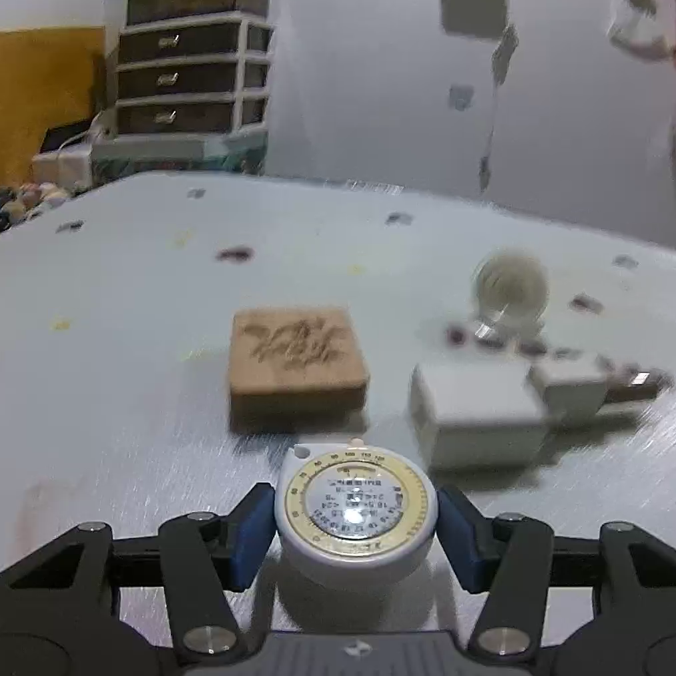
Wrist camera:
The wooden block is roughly 6 centimeters across.
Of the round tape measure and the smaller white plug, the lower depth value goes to the round tape measure.
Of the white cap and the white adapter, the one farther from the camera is the white cap.
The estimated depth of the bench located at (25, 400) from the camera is 22 centimeters.
